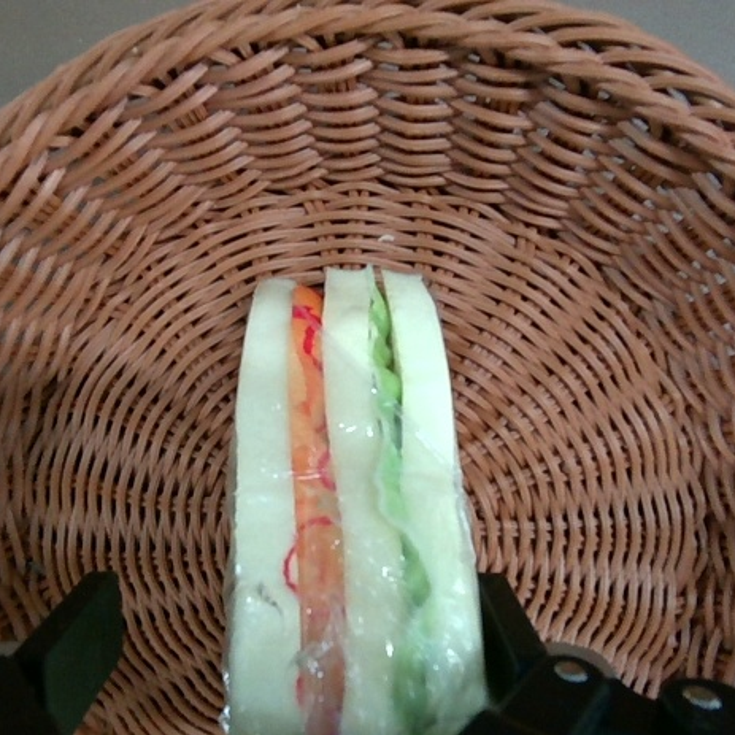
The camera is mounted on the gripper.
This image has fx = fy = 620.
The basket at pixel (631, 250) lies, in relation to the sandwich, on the right side of it in the image.
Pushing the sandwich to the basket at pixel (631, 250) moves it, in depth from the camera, farther
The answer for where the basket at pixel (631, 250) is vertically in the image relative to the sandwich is up.
